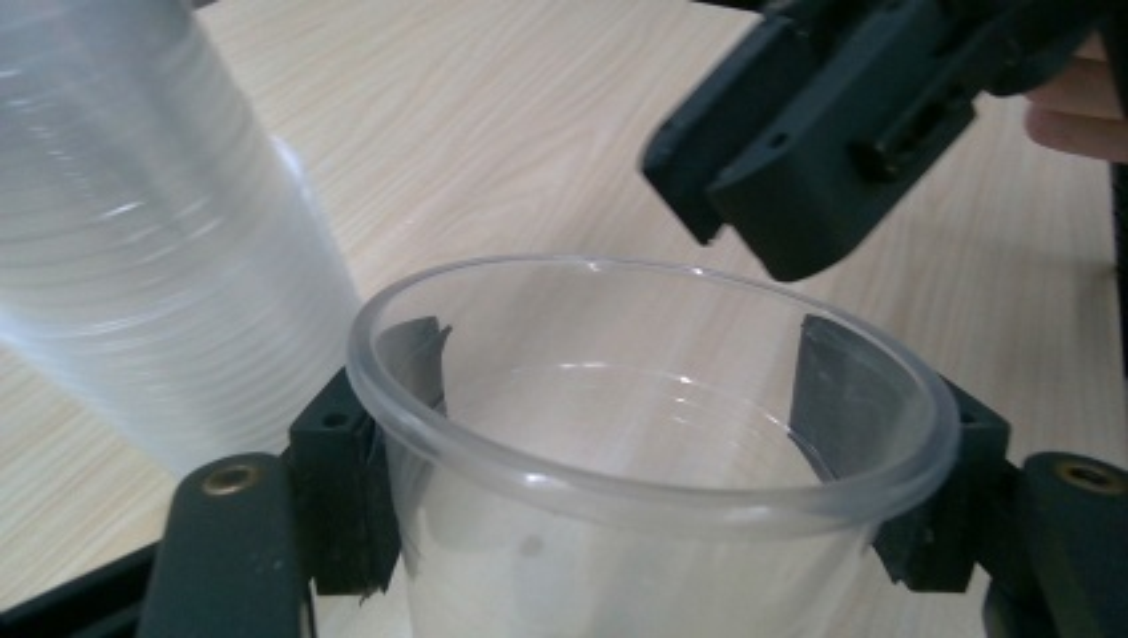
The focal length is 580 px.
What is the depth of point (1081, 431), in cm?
18.8
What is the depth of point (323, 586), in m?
0.076
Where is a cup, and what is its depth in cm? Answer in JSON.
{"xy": [669, 434], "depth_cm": 16.1}
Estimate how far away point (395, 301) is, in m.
0.093
